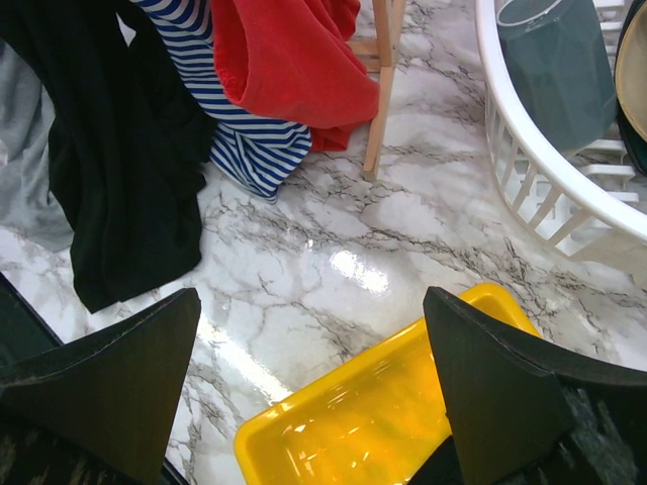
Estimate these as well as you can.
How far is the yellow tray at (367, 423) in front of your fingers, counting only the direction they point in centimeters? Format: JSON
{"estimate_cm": 2.3}
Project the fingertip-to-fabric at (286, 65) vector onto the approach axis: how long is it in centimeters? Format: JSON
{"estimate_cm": 17.3}
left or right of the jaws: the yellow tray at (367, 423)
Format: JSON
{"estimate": "right"}
